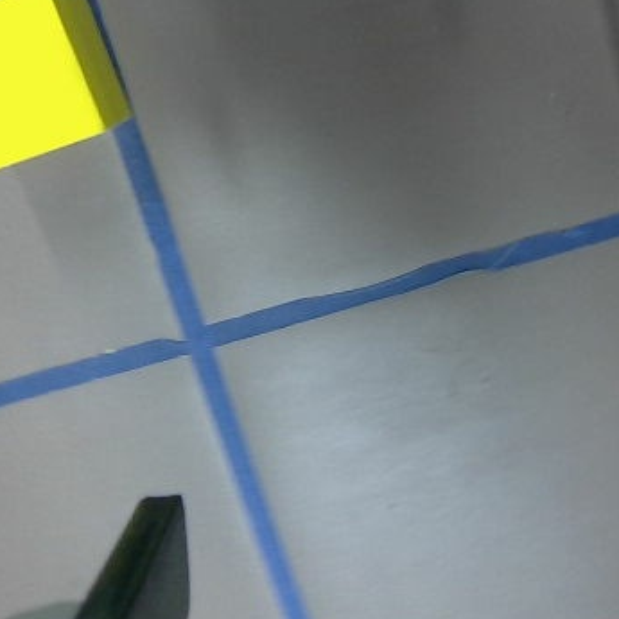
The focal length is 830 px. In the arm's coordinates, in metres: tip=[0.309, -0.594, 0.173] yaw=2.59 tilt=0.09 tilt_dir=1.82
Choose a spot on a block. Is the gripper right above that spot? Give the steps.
Block: pixel (15, 74)
Going straight down, the gripper lands at: (376, 282)
Error right in the image ≈ -0.119 m
Error up in the image ≈ 0.085 m
Image right, in the arm's axes = (cos(yaw), sin(yaw)) = (cos(2.59), sin(2.59)) = (-0.852, 0.524)
Image up, in the arm's axes = (-sin(yaw), cos(yaw)) = (-0.524, -0.852)
Move = error right · image right + error up · image up = -0.119 · (-0.852, 0.524) + 0.085 · (-0.524, -0.852) = (0.057, -0.135) m
Goal = tip + move = (0.309, -0.594) + (0.057, -0.135) = (0.366, -0.729) m
Distance to move = √(0.057² + (-0.135)²) = 0.147 m
Lined up (within 0.02 m)? 0.147 ≥ 0.02, so no
